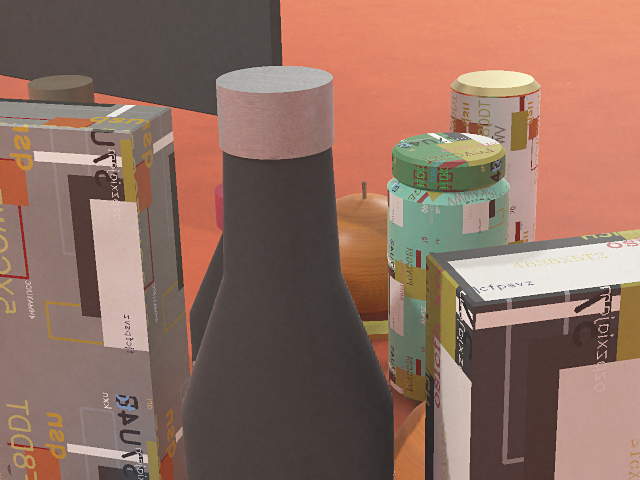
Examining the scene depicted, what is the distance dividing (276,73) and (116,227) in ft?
0.649

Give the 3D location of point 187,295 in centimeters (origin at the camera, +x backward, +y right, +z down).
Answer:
(-76.9, -8.4, 3.5)

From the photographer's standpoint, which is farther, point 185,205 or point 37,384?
point 185,205

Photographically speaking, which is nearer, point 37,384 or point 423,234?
point 37,384

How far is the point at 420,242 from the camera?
1.927ft

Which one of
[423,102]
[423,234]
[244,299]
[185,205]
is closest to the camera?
[244,299]

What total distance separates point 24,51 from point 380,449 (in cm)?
45.2

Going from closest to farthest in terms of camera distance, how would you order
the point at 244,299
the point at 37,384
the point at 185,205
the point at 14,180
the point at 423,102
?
the point at 244,299, the point at 14,180, the point at 37,384, the point at 185,205, the point at 423,102

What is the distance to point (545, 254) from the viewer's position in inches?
12.97

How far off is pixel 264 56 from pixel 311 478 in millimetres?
314

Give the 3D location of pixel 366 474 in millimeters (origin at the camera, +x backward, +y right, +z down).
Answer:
(-328, 13, 63)

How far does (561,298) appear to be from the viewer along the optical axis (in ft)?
1.002

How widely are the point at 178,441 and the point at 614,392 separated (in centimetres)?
27.8

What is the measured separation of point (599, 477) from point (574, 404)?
0.025 meters

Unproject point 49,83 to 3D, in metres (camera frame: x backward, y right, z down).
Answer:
(-0.564, -0.125, -0.073)

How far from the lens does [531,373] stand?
31.1cm

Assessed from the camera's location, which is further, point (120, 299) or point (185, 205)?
point (185, 205)

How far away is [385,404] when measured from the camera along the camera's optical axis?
0.334m

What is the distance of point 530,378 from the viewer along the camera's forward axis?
1.022 feet

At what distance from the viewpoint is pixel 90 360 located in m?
0.524

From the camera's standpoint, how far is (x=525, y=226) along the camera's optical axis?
2.403 ft

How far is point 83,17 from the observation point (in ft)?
2.186

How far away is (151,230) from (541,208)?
46.3 cm
